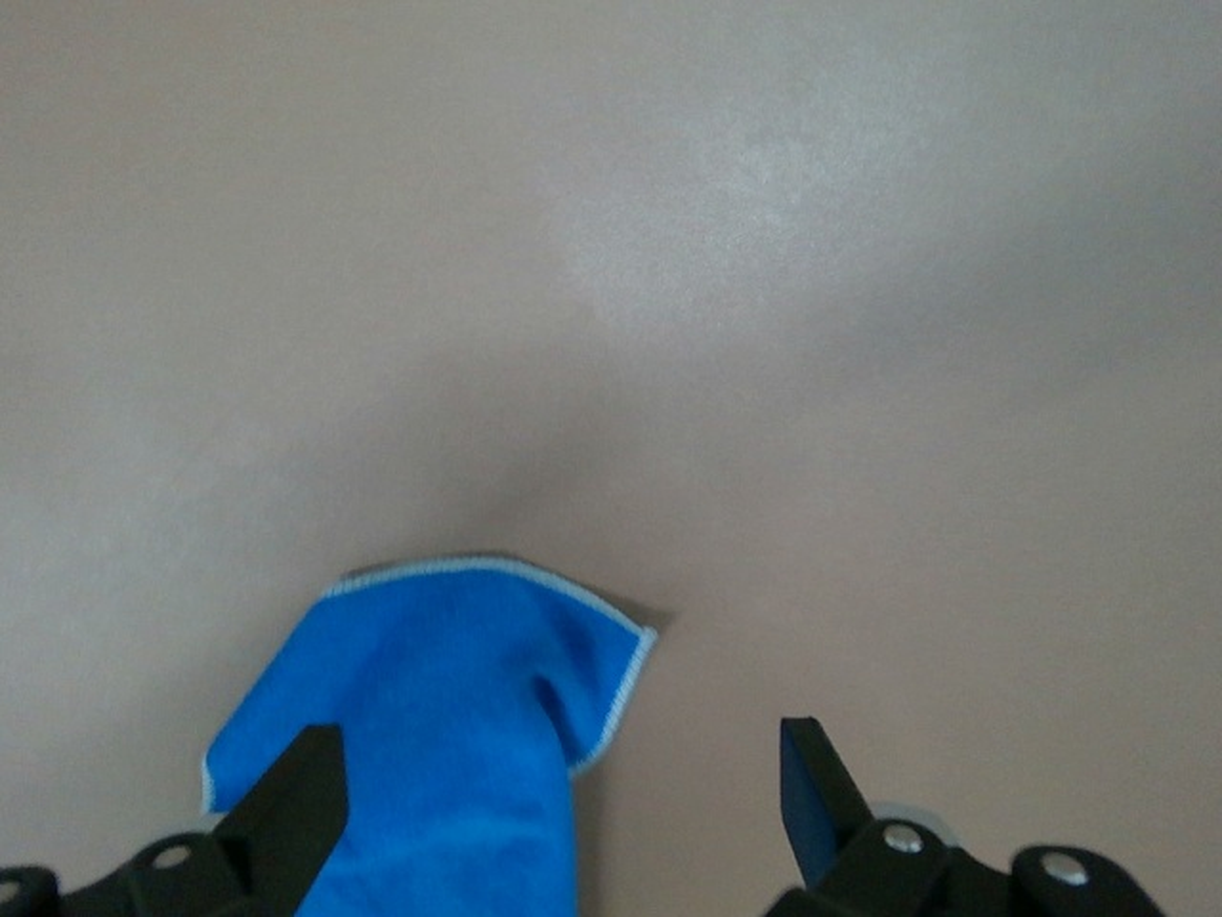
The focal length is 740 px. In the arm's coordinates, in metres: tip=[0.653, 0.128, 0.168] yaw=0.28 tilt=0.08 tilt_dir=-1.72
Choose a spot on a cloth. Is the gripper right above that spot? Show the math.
Cloth: at (430, 738)
Going straight down, the gripper lands at: (599, 526)
Offset right in the image ≈ -0.080 m
Offset up in the image ≈ -0.101 m
Image right, in the arm's axes = (cos(yaw), sin(yaw)) = (cos(0.28), sin(0.28)) = (0.961, 0.276)
Image up, in the arm's axes = (-sin(yaw), cos(yaw)) = (-0.276, 0.961)
Move = offset right * image right + offset up * image up = -0.080 * (0.961, 0.276) + (-0.101) * (-0.276, 0.961) = (-0.049, -0.119) m
Target = tip + move = (0.653, 0.128) + (-0.049, -0.119) = (0.604, 0.009) m
Distance to move = sqrt((-0.049)^2 + (-0.119)^2) = 0.129 m
Lined up (within 0.02 m)? 0.129 >= 0.02, so no
